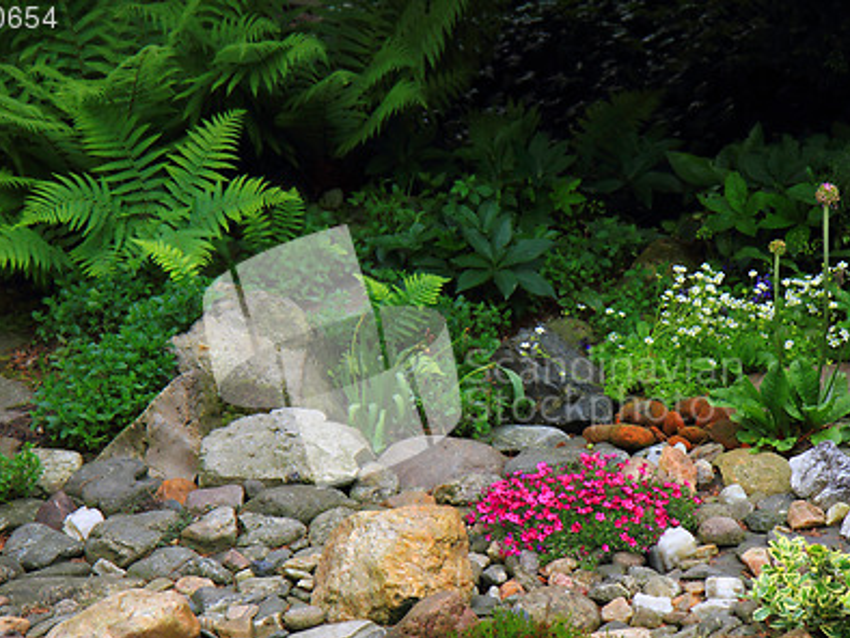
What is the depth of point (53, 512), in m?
4.258
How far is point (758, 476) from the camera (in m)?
4.324
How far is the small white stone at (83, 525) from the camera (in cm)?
416.0
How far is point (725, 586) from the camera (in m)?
3.531
